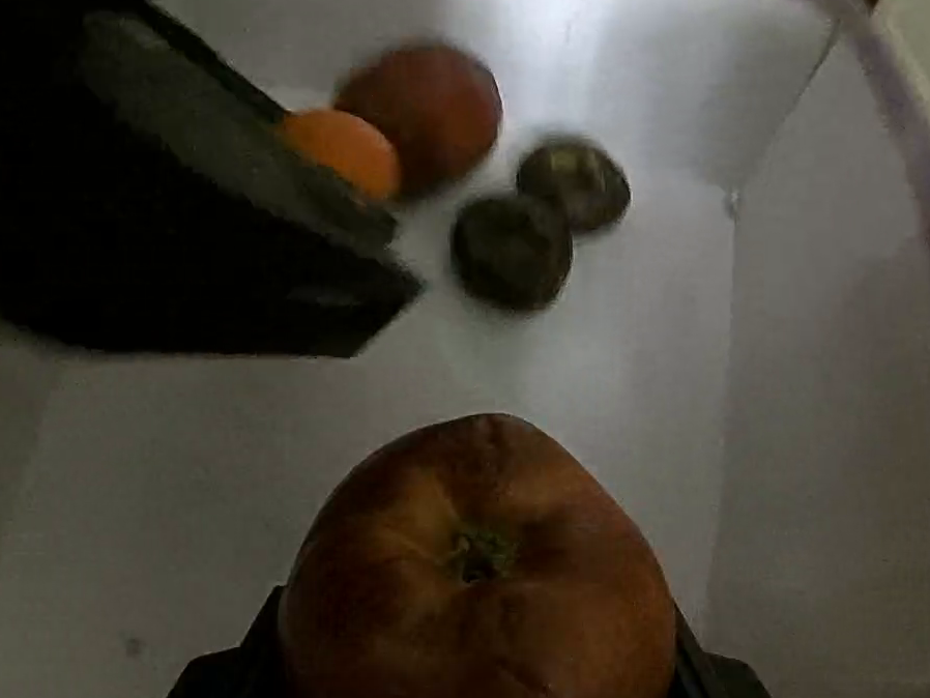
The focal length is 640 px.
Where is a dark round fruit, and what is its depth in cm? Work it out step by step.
Position in the image: (509, 245)
Opposite edges: (452, 253), (572, 253)
Size in the image = 572 - 452 = 120 px
Physical size ≈ 4.1 cm
Depth = focal length · physical size / size in the image = 640 · 4.1 / 120 = 21.9 cm
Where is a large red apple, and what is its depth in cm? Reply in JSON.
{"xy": [474, 610], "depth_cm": 7.6}
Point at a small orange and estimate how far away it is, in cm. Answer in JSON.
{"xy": [342, 142], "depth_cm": 15.2}
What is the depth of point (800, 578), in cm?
15.7
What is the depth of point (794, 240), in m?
0.193
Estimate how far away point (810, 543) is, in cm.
15.7
